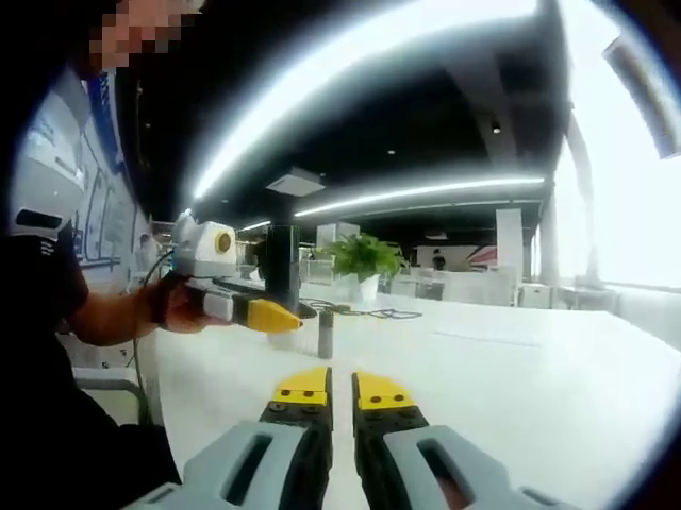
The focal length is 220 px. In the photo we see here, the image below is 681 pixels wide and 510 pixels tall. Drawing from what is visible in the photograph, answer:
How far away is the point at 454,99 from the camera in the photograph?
1.800 metres

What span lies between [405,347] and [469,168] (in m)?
3.831

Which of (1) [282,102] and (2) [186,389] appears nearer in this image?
(2) [186,389]

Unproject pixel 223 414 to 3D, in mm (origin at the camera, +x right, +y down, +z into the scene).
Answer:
(-128, 157, 159)

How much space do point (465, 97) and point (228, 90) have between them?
102.40 inches

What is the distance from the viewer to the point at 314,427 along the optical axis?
5.8 centimetres

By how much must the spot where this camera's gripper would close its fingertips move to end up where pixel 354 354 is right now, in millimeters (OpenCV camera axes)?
(-3, 115, 253)

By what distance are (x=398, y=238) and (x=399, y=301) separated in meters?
4.604

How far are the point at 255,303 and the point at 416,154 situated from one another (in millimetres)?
3540

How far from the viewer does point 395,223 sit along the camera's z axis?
5.463 m

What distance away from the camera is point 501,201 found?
411.3cm

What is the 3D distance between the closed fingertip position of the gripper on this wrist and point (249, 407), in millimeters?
167

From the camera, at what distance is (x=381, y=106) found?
2.146 m

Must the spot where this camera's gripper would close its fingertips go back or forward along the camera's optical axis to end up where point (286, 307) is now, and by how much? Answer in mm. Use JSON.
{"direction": "forward", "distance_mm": 73}

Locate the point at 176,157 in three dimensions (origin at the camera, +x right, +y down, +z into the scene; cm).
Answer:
(-303.3, -178.6, 270.9)

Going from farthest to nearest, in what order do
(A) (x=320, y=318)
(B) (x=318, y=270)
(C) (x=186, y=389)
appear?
(B) (x=318, y=270)
(A) (x=320, y=318)
(C) (x=186, y=389)

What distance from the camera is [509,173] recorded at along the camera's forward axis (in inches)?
119.75

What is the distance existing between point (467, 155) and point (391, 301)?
304.6cm

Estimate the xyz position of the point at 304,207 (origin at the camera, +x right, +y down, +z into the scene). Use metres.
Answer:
(-1.070, -1.234, 5.091)

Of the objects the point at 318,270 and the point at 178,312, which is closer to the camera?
the point at 178,312

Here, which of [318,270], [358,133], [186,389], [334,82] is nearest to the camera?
[186,389]

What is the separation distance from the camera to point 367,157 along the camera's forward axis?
130.56 inches

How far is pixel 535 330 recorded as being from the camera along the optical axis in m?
0.432

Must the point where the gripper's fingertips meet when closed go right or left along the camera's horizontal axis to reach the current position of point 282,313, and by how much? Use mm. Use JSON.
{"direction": "left", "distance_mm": 71}

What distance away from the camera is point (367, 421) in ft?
0.210

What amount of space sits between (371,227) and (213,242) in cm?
540.5

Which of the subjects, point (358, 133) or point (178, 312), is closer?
point (178, 312)
